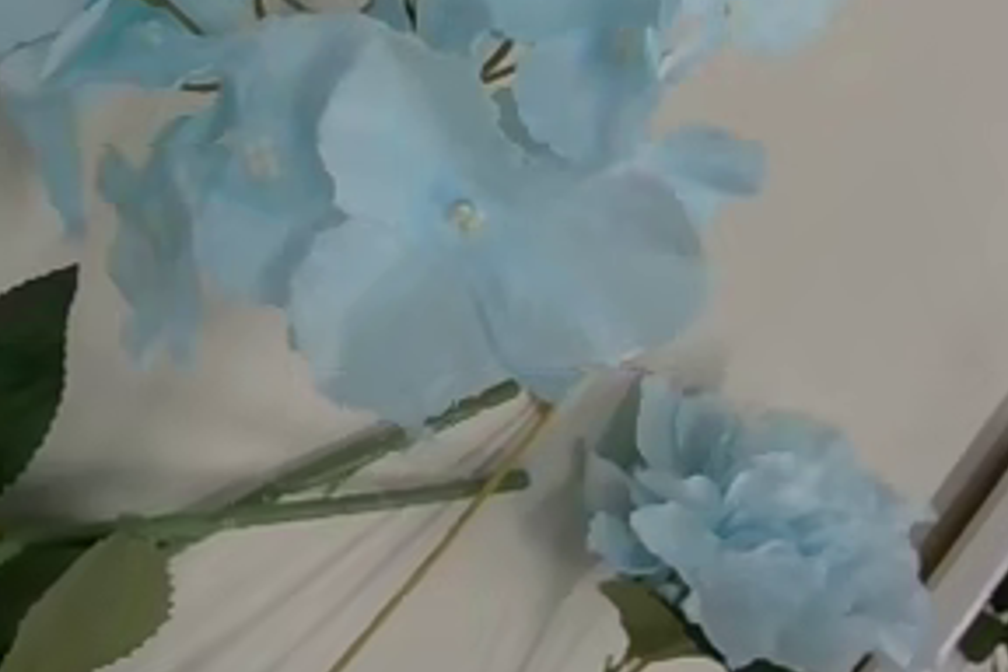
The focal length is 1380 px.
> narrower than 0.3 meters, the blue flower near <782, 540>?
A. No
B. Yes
B
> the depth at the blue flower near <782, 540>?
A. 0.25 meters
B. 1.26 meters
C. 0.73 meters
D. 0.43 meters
D
